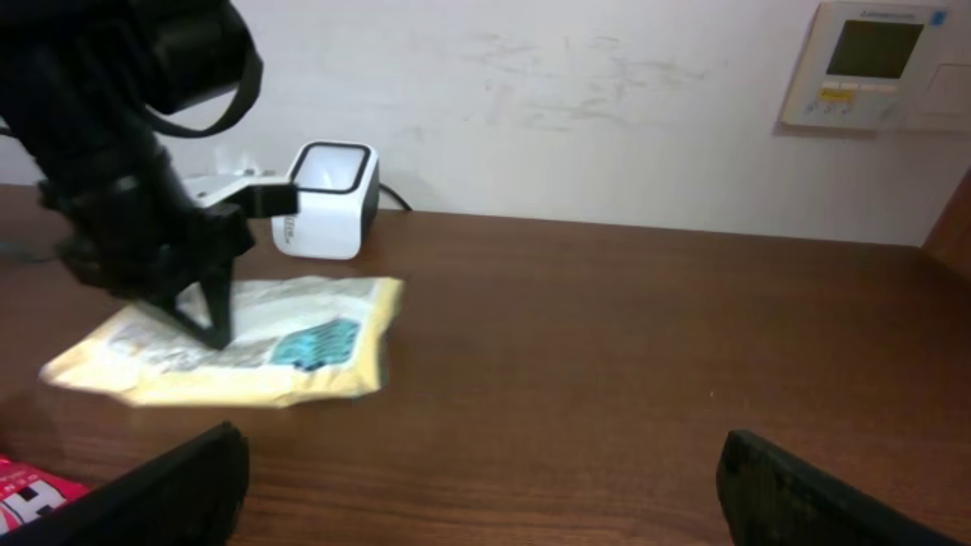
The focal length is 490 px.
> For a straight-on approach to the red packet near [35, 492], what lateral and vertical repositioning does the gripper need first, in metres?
left: 0.218 m and down: 0.126 m
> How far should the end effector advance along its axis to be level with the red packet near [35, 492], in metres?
about 0.099 m
